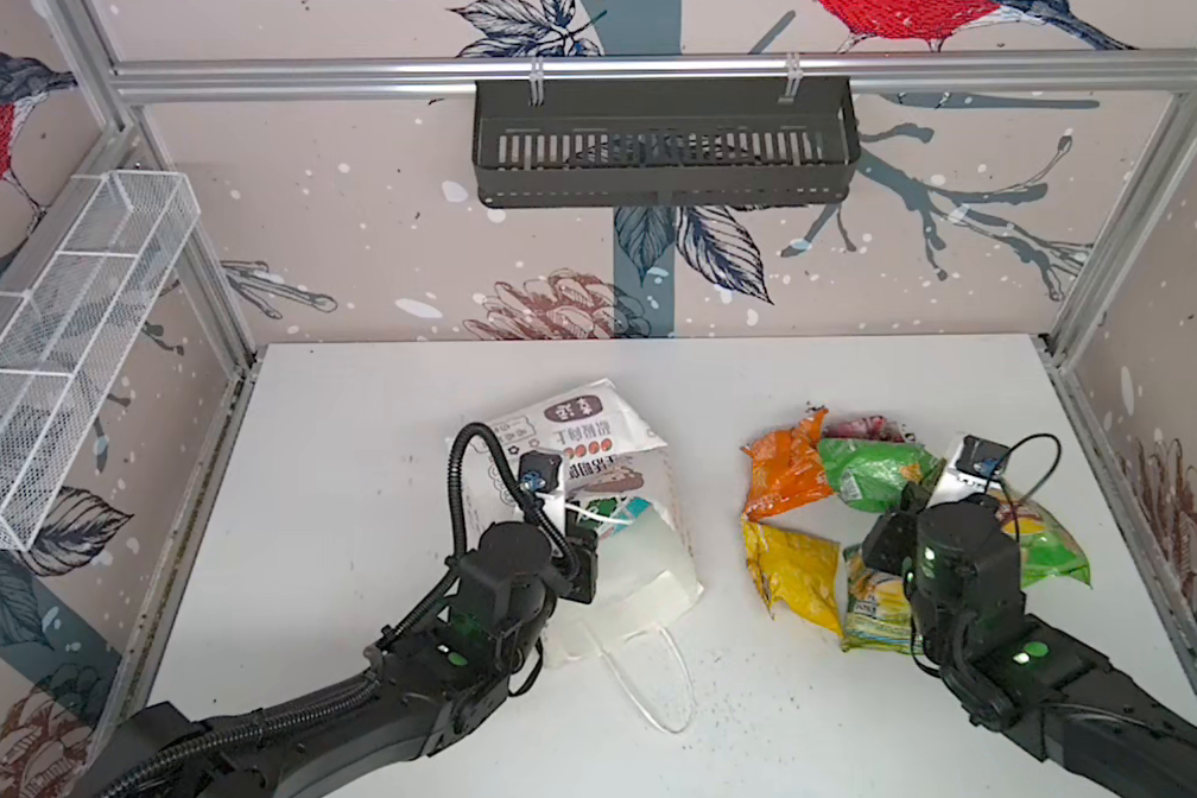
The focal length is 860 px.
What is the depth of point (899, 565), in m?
0.738
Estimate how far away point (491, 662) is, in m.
0.660
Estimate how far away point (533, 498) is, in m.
0.708
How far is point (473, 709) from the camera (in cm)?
63.2
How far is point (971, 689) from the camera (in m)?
0.605
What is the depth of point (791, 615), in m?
0.927
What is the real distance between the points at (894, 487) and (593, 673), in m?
0.365
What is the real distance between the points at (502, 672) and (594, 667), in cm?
27.2
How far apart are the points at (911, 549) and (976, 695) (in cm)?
14.8
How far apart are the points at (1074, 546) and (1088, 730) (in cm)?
43.7
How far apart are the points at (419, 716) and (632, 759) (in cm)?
34.4
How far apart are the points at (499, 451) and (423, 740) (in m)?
0.219
